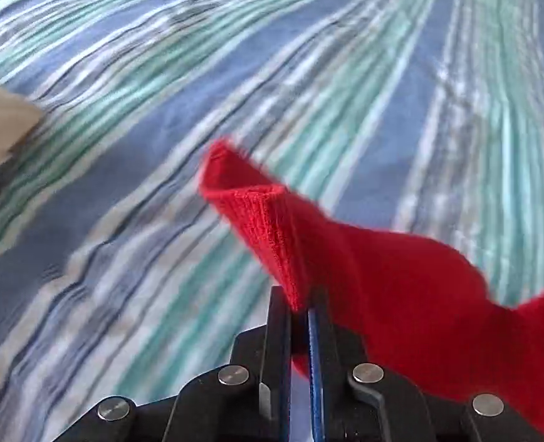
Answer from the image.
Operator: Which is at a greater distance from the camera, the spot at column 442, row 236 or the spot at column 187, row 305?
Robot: spot at column 442, row 236
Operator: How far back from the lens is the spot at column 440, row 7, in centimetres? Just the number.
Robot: 78.6
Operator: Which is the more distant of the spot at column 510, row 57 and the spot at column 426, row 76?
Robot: spot at column 510, row 57
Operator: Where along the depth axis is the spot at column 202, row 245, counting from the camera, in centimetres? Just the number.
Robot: 30.9
